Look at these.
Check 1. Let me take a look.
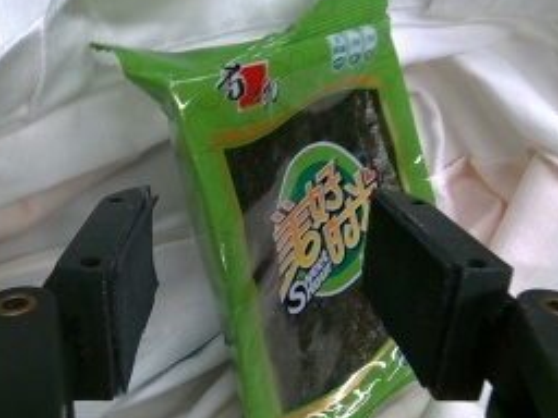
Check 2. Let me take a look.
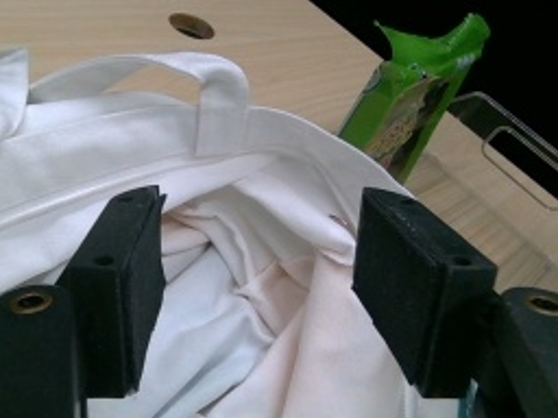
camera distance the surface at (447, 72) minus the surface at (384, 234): 18 cm
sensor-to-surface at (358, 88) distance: 55 cm
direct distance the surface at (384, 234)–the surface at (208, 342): 16 cm
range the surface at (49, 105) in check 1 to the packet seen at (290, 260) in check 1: 8 cm
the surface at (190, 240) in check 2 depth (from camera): 27 cm
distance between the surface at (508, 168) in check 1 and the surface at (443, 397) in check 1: 18 cm
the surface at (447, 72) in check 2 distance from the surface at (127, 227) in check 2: 24 cm
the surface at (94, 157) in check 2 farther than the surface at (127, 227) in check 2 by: 11 cm
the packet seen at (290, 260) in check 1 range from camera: 15 cm
